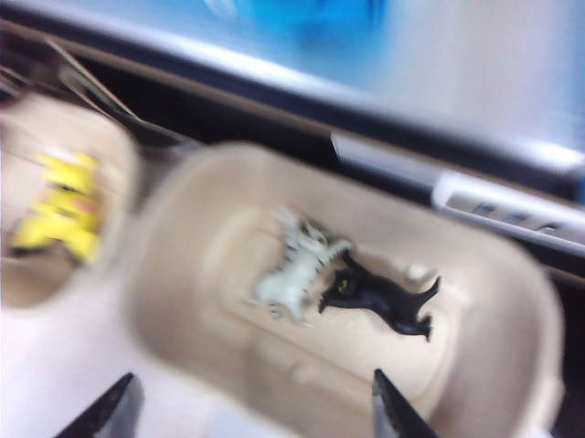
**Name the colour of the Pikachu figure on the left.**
Bright yellow

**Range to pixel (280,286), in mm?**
234

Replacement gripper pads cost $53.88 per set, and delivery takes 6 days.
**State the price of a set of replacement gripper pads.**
A set of replacement gripper pads costs $53.88.

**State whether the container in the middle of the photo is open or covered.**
It is open at the top, with no lid on it.

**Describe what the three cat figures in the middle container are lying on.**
There are only two cat figures in that container, and they are lying on its beige bottom.

